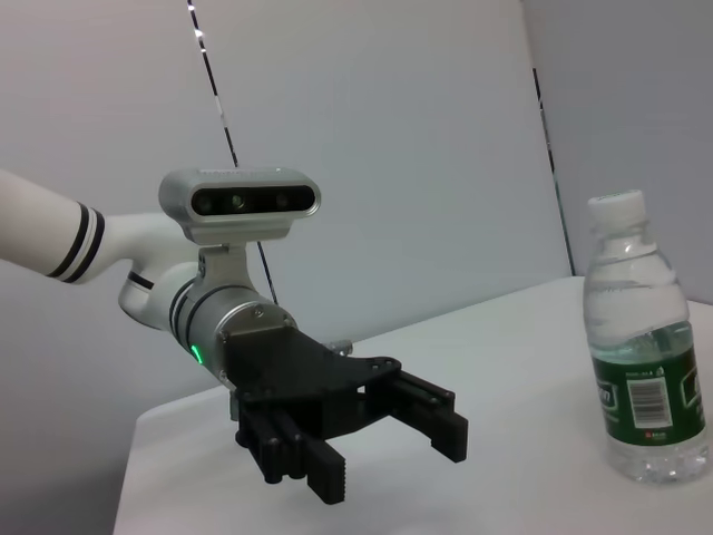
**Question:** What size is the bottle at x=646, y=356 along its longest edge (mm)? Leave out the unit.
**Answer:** 179

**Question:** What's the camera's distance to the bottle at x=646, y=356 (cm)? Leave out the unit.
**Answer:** 40

